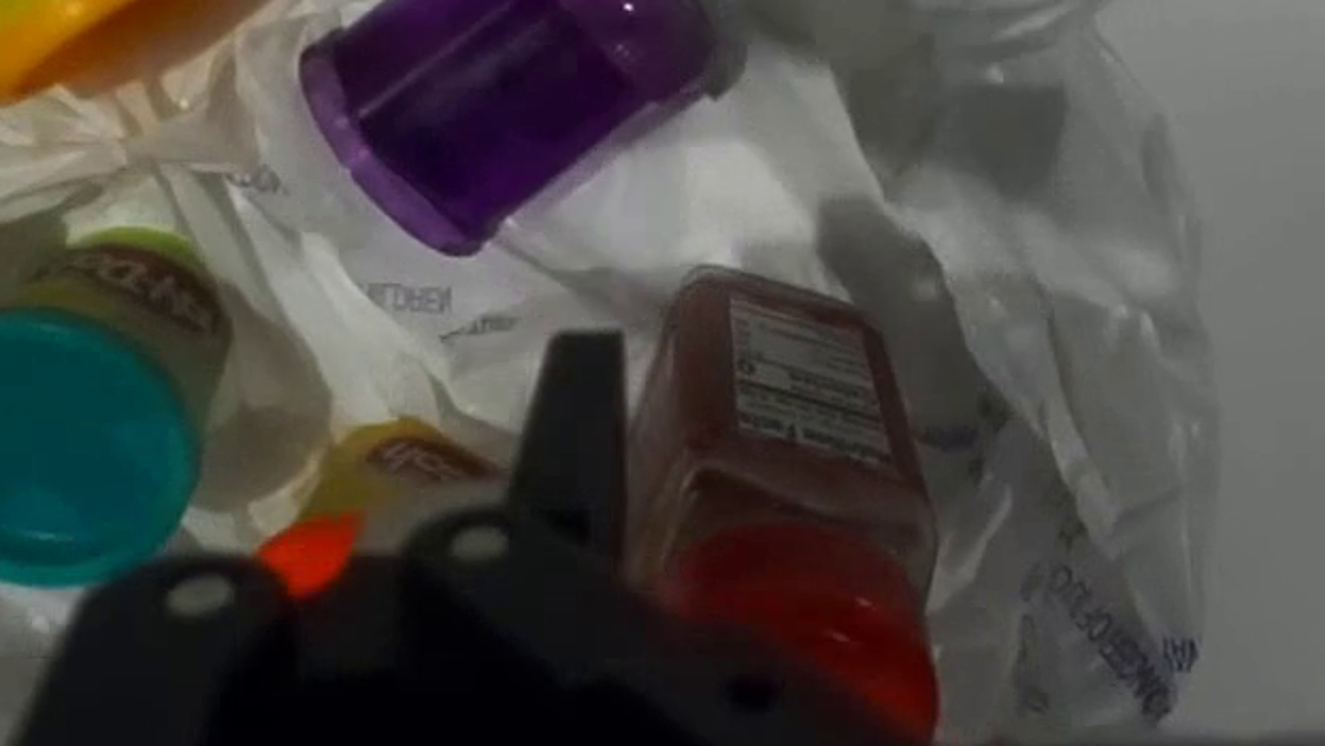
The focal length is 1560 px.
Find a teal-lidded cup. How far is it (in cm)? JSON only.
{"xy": [41, 412], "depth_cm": 25.8}
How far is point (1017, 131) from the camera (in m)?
0.232
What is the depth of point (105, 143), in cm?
27.8
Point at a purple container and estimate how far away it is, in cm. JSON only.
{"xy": [544, 43], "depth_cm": 25.3}
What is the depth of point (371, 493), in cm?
28.3
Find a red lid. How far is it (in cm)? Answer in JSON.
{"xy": [799, 582], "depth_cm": 21.5}
